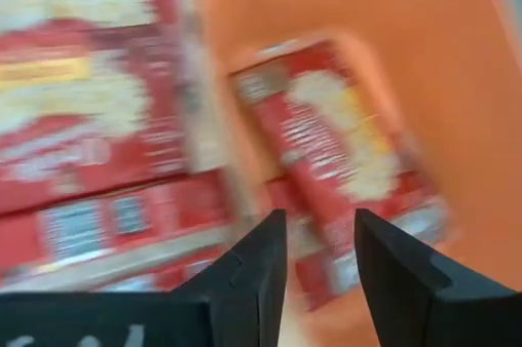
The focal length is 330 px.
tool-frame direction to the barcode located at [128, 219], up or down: Down.
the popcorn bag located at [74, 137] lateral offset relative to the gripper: Left 16.4 cm.
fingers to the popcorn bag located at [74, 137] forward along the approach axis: 12.7 cm.
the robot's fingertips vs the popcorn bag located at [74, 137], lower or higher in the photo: Lower.
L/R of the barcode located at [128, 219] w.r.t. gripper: Left.
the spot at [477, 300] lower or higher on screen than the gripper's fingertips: Lower.
